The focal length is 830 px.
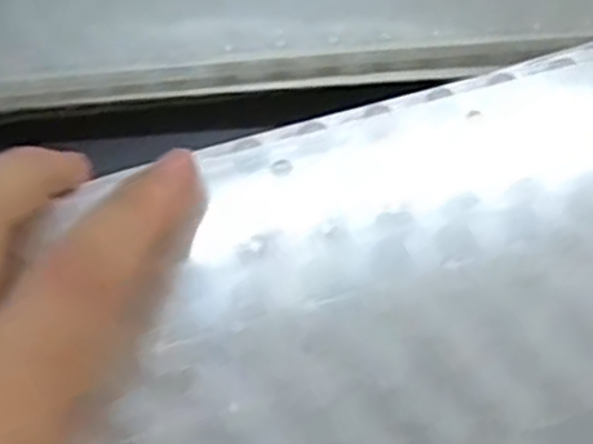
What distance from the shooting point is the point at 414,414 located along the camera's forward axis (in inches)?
8.16

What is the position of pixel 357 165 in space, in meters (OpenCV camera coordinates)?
(0.017, -0.015, 0.224)

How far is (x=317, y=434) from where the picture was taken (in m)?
0.21

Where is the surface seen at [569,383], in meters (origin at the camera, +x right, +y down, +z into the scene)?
(0.069, 0.041, 0.206)

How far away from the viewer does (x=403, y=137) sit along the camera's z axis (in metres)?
0.23

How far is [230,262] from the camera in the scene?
0.22 meters

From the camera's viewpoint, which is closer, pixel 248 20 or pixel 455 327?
pixel 455 327

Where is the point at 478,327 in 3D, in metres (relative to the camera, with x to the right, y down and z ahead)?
(0.047, 0.027, 0.211)

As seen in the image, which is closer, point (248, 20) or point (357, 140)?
point (357, 140)

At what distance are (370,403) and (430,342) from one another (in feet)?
0.07

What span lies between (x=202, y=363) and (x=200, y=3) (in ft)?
0.50

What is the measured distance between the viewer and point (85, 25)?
1.012 ft

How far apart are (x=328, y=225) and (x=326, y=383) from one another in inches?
1.60

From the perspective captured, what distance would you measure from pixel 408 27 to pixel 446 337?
133mm

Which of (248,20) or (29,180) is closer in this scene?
(29,180)

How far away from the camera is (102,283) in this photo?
0.20m

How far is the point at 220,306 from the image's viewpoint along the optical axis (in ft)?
0.70

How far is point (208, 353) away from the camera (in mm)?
213

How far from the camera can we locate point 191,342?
0.700ft

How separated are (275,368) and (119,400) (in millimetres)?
38

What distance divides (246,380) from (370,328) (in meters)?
0.03
